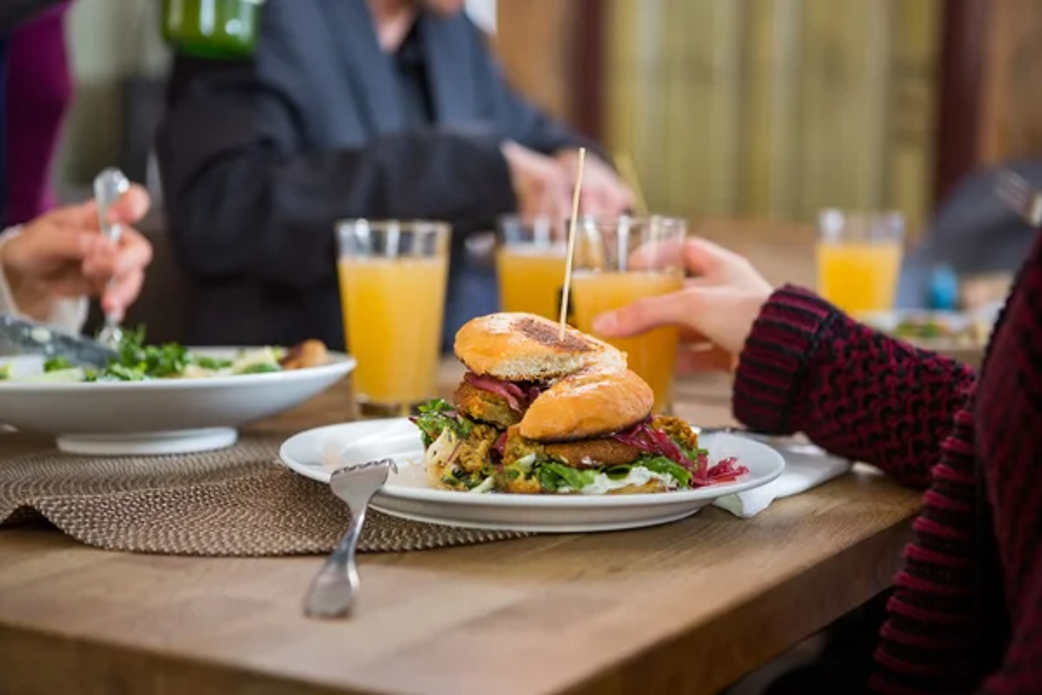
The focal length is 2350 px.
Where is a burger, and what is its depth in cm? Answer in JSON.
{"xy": [556, 417], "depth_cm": 116.2}
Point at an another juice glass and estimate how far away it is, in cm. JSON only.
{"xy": [393, 310], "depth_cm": 163.8}
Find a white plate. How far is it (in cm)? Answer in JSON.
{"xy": [509, 509], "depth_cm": 115.1}
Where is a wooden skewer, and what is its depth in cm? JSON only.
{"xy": [570, 244], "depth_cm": 128.6}
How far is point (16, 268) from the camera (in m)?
1.67
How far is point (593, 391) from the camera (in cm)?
117.0
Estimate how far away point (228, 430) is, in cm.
143.9
